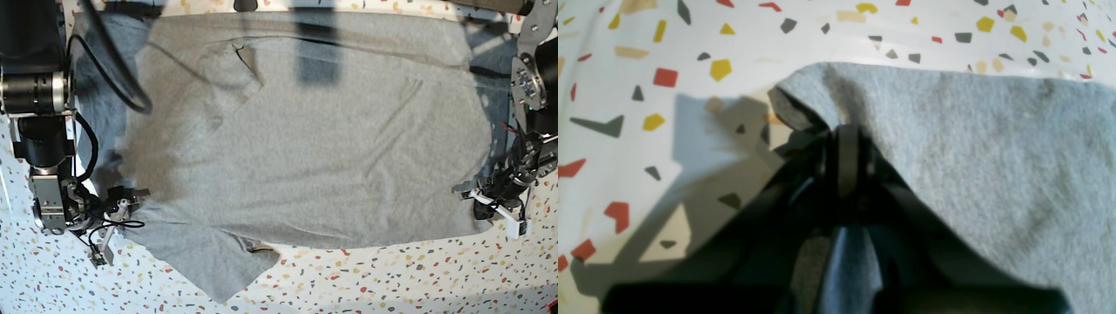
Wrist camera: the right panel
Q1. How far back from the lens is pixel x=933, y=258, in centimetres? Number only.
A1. 5.6

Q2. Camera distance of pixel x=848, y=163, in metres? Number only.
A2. 0.098

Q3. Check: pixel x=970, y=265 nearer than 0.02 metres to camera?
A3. No

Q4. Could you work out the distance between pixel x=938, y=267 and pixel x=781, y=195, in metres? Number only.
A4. 0.049

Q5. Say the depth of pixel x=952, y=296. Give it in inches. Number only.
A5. 1.6

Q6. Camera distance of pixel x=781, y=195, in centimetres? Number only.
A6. 7.5

